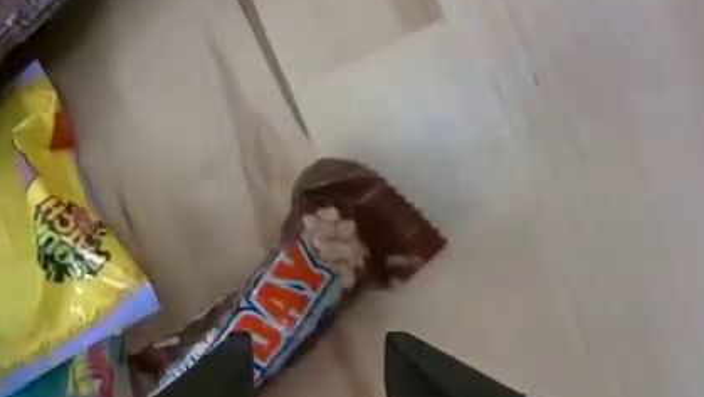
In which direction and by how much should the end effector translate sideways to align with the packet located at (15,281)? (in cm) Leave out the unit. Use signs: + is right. -7.9
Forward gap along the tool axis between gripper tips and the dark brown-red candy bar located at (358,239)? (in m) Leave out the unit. 0.027
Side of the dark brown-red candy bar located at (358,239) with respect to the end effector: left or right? right
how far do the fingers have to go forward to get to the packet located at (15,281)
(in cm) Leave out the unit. 3.8
